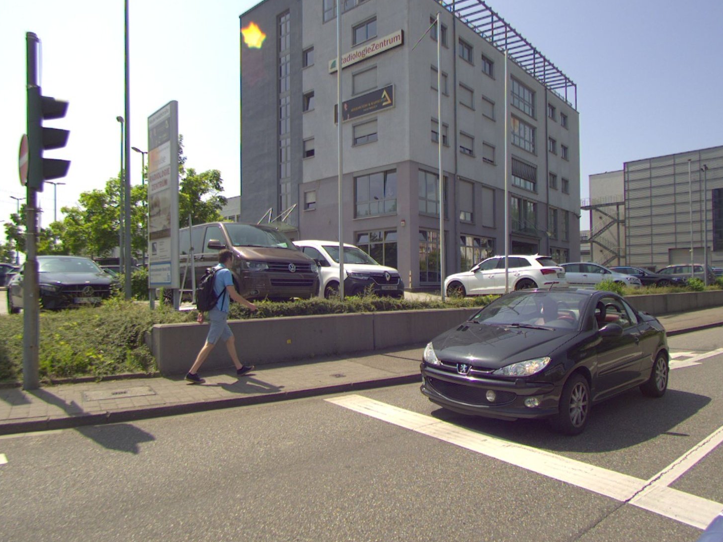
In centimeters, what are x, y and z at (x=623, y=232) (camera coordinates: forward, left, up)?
(6663, -3442, 489)

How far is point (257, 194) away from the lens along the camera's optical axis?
35.0m

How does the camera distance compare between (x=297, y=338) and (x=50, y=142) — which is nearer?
(x=50, y=142)

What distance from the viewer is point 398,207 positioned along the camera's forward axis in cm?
2693

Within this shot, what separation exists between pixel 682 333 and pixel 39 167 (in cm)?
1652

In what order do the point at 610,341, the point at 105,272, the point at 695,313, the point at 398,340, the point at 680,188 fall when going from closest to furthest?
1. the point at 610,341
2. the point at 398,340
3. the point at 105,272
4. the point at 695,313
5. the point at 680,188

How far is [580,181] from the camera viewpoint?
4777cm

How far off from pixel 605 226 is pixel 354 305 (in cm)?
6772

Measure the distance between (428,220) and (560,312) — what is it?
20891mm

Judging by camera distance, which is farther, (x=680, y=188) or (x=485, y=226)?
(x=680, y=188)

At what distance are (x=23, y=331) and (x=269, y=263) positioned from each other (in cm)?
403

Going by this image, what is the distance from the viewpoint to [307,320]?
27.3 ft

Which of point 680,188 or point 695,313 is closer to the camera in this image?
point 695,313

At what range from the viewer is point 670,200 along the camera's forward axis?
5923 cm

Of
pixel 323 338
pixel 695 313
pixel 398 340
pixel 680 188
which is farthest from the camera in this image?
pixel 680 188

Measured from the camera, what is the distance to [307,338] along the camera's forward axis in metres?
8.29

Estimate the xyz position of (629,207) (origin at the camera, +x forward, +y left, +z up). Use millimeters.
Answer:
(62234, -32907, 7445)

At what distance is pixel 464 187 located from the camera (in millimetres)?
31135

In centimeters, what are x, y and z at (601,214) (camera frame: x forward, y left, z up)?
(6863, -3258, 740)

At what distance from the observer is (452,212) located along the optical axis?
97.2 ft

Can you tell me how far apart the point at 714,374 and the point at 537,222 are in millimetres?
32585

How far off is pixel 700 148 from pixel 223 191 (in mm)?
57709

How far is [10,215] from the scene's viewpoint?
40.4m
